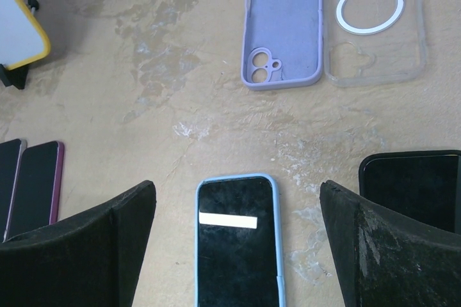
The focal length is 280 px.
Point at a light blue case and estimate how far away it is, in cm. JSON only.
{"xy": [283, 22], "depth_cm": 27.0}
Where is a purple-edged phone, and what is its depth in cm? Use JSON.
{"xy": [34, 213], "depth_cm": 32.8}
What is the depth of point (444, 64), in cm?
21.3
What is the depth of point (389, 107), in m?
0.22
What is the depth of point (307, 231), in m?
0.22
